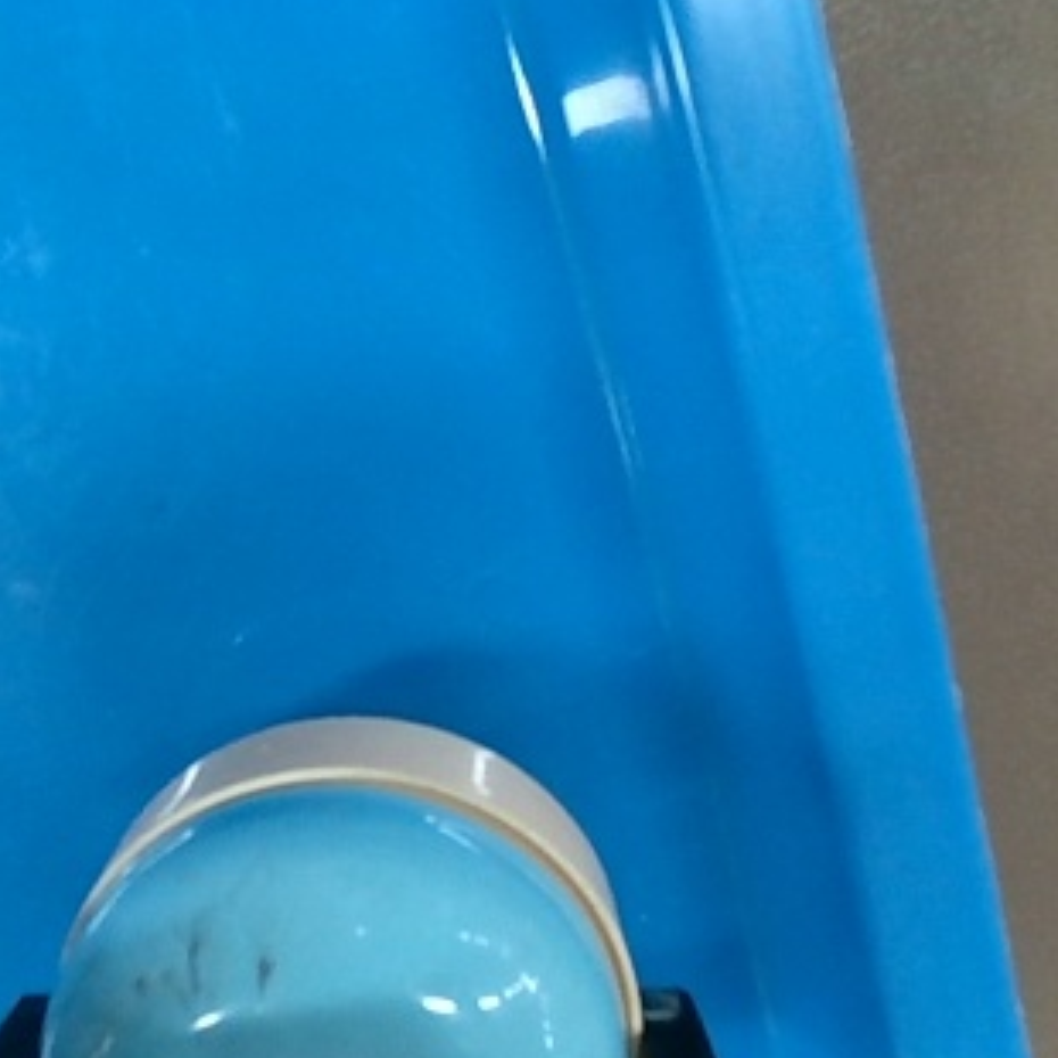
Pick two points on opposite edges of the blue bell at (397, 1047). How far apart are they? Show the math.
Physical span ≈ 5.8 cm
Opposite edges: (42, 1047), (636, 1047)
Span in pixels = 636 - 42 = 594 px
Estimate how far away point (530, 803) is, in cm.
14.4
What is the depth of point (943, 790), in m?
0.138
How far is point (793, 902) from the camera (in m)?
0.162
